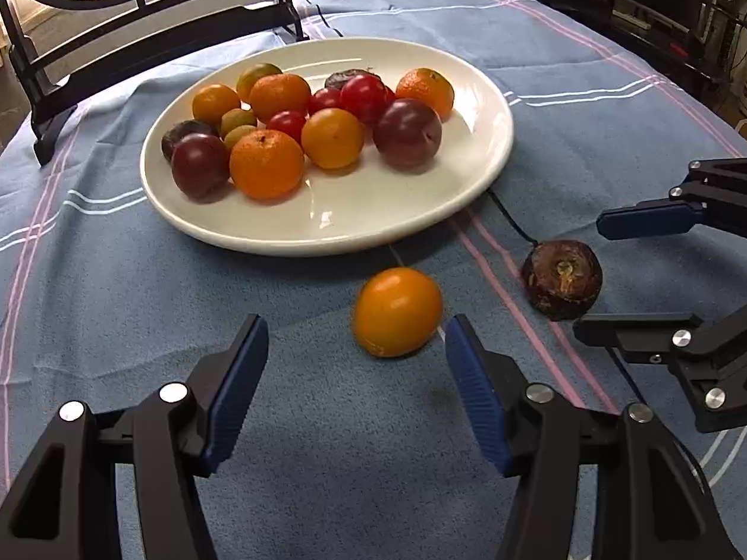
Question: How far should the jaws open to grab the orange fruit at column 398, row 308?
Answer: 3.4 cm

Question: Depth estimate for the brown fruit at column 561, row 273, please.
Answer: 15.0 cm

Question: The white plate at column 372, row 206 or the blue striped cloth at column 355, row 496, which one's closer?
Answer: the blue striped cloth

